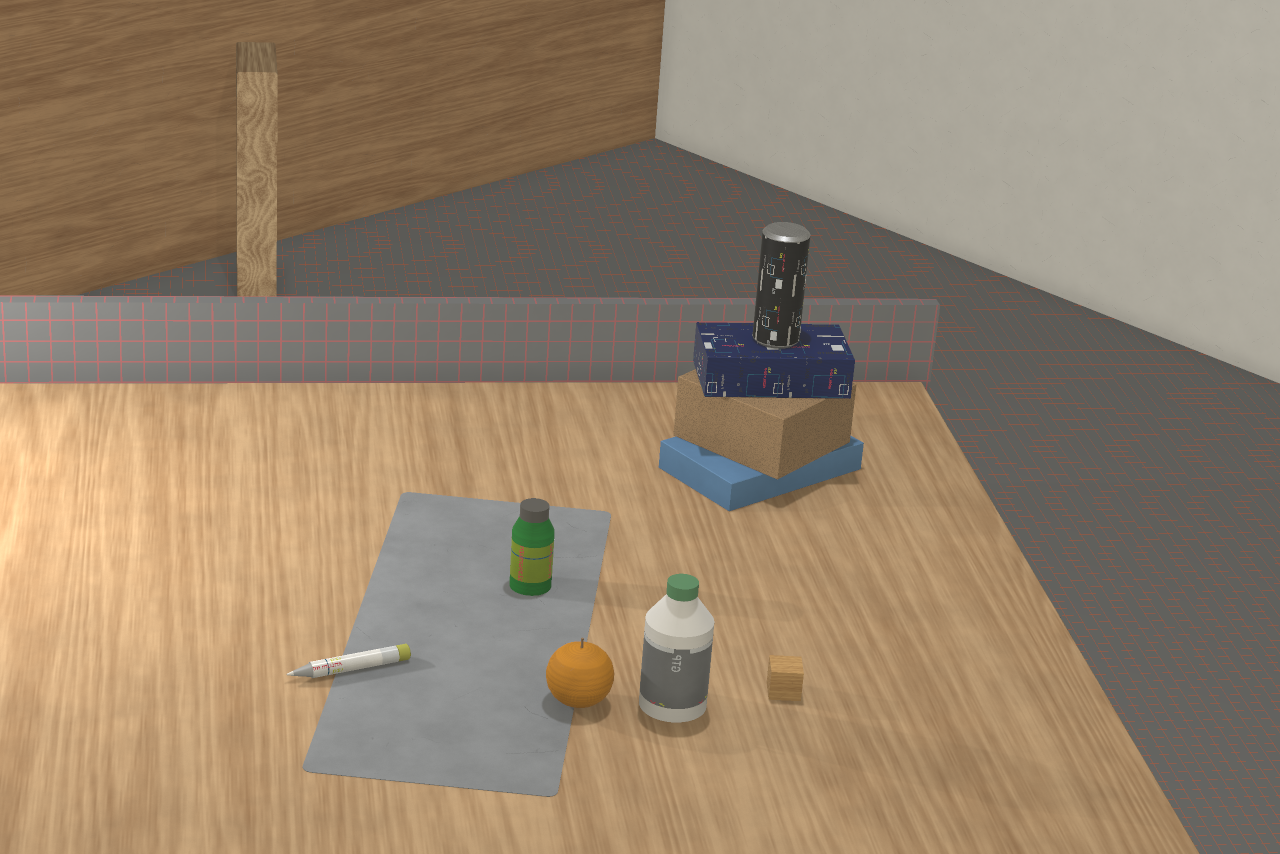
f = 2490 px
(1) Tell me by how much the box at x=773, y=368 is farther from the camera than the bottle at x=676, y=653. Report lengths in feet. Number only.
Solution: 1.4
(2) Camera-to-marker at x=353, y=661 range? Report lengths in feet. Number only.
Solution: 7.9
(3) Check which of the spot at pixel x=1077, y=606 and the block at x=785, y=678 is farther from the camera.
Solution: spot at pixel x=1077, y=606
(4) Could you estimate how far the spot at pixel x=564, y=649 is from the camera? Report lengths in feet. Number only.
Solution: 7.8
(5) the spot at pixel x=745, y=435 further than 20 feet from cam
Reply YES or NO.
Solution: NO.
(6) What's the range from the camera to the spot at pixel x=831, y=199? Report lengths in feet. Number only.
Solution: 19.9
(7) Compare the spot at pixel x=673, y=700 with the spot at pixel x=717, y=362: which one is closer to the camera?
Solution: spot at pixel x=673, y=700
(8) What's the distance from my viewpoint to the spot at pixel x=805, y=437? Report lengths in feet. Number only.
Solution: 9.1
